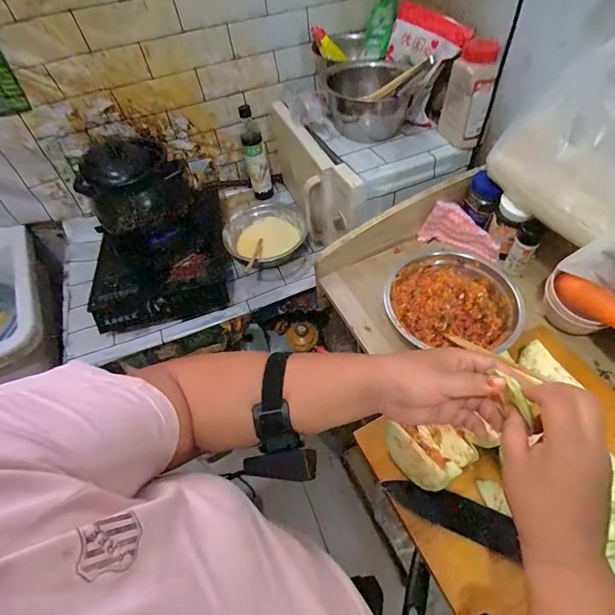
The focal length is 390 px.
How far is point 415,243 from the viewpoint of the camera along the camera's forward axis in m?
0.763

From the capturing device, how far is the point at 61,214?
3.332 feet

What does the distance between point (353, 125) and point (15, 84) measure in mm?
682

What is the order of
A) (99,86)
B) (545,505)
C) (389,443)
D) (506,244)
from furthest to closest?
(99,86) → (506,244) → (389,443) → (545,505)

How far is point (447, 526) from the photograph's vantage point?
18.29 inches

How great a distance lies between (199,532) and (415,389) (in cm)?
21.1

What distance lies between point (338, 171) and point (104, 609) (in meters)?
0.731

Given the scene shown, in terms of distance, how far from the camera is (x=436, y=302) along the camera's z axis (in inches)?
24.31

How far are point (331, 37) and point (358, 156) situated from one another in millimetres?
377

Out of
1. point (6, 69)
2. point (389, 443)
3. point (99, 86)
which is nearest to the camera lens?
point (389, 443)

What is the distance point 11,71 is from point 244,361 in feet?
2.662

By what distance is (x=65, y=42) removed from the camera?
774mm

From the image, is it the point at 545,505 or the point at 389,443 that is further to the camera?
the point at 389,443

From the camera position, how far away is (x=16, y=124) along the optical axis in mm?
848

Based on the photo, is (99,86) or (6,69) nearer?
(6,69)

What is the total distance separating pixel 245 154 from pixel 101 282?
51.0 cm

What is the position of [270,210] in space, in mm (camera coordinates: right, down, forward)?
(-94, -260, 1031)

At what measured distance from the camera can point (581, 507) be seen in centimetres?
27.5

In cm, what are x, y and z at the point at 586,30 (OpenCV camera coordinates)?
(41.8, -41.5, 53.6)

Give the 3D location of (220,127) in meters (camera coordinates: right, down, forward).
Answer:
(-0.224, -0.471, 1.012)

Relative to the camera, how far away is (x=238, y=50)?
0.918 meters

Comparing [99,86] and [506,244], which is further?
[99,86]

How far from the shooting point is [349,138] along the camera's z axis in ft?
2.793
